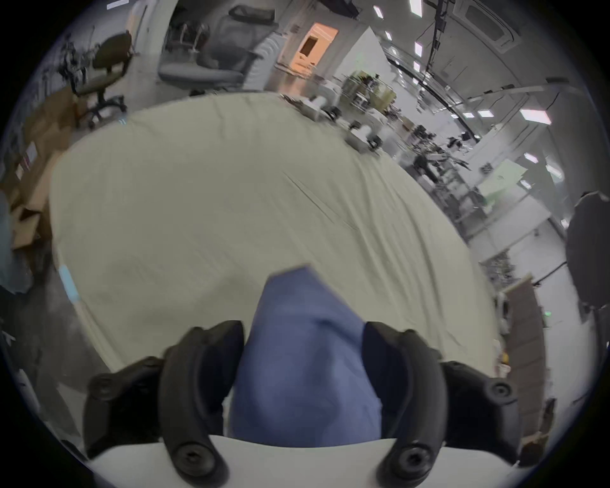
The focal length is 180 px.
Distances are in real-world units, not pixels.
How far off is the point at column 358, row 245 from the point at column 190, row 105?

approximately 576 mm

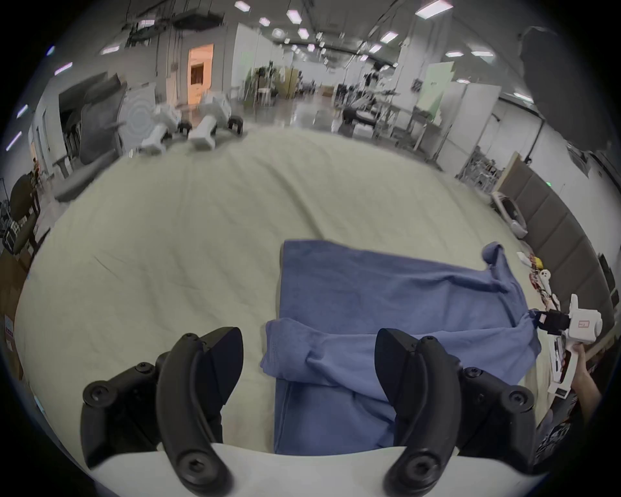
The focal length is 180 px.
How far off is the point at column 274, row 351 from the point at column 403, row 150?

approximately 3726 mm

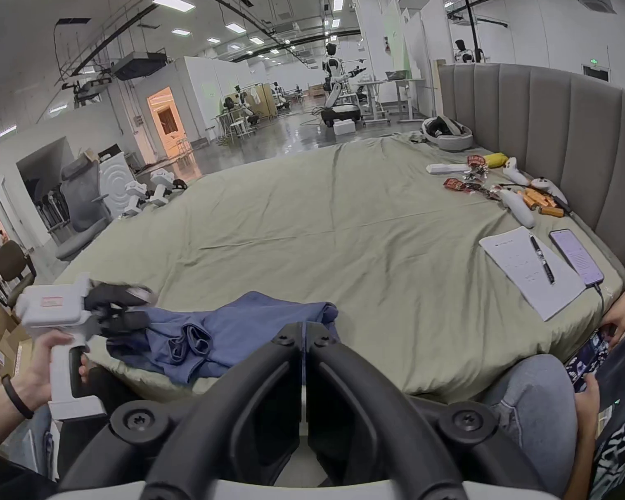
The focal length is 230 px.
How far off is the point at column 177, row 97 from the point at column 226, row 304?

approximately 7793 mm

